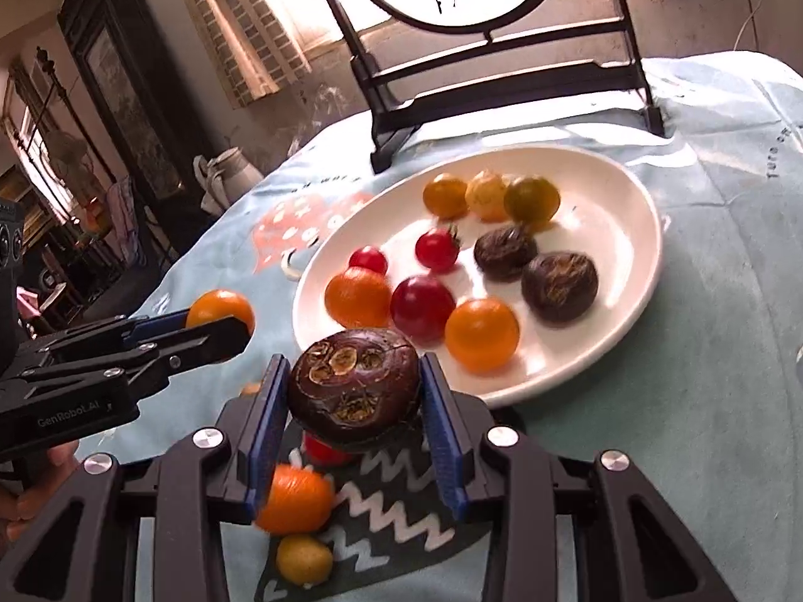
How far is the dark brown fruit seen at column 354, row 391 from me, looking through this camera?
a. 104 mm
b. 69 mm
a
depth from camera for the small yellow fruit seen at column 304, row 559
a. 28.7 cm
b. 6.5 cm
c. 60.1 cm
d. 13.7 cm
d
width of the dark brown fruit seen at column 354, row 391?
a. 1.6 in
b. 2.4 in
a
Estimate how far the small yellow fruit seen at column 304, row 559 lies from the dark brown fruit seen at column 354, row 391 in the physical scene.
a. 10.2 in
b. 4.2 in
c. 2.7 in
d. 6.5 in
b
